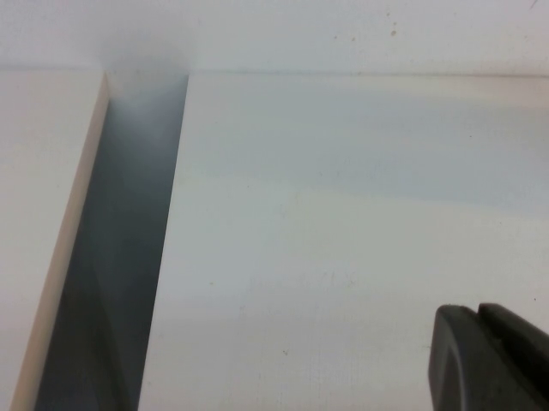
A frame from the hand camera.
Question: How far from the camera would you say the spot at <83, 322> is?
Answer: 0.709 metres.

Question: How far from the camera would you say the spot at <465, 379> is?
Answer: 0.081 metres.

Question: How far from the camera would you say the spot at <292, 162> is?
Answer: 0.449 metres.

